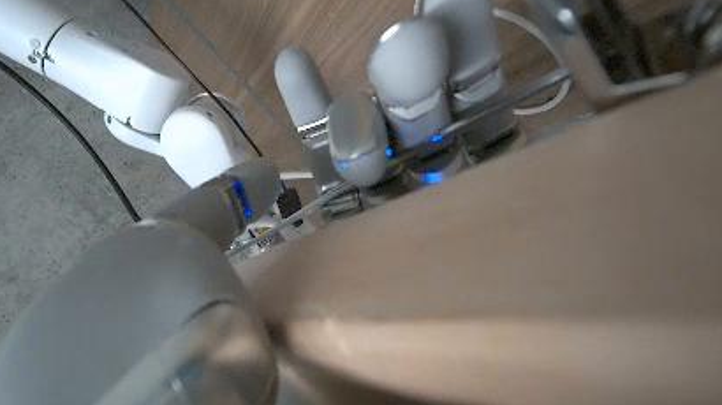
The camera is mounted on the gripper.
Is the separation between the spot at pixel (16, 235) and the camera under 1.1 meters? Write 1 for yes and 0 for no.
1
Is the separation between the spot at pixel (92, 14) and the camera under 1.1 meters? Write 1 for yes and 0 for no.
1
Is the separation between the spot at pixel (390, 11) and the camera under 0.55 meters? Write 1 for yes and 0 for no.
1
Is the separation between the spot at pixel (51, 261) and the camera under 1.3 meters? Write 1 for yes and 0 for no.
1
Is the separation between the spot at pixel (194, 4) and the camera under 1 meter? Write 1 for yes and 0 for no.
1
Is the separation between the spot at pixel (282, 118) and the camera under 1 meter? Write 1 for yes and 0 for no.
1
